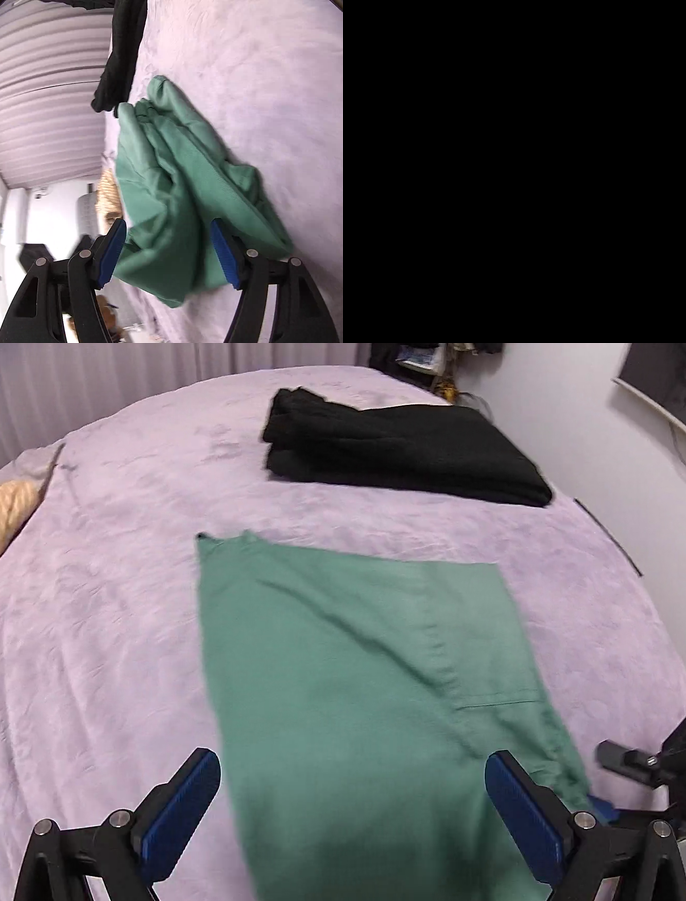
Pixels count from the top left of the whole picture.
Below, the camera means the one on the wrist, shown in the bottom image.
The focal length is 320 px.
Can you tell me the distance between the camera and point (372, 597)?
274 millimetres

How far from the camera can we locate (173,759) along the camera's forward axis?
0.196 m

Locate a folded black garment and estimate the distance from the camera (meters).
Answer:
(399, 446), 0.376 meters

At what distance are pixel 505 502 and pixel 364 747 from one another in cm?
38.6

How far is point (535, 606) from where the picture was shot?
29.1cm

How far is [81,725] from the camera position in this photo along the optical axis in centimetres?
19.4

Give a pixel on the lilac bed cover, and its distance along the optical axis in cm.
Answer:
[91, 627], 24.9 cm

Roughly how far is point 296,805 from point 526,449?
1626mm

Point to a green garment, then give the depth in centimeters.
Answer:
[363,710], 22.2 centimeters

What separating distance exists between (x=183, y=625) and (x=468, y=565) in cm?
27.4

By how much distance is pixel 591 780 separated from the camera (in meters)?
0.186

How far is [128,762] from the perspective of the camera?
187 millimetres

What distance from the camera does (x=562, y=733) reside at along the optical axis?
0.209 metres

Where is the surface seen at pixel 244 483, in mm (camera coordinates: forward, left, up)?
(376, 127, 184)

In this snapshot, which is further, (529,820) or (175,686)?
(175,686)

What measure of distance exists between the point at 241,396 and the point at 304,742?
835 millimetres

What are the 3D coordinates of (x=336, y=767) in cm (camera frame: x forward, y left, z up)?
(19.7, 0.5, -9.8)

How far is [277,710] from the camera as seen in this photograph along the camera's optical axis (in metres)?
0.216

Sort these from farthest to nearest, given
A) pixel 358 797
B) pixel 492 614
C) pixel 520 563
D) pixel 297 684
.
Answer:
pixel 520 563
pixel 492 614
pixel 297 684
pixel 358 797

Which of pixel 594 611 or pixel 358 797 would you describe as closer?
pixel 358 797
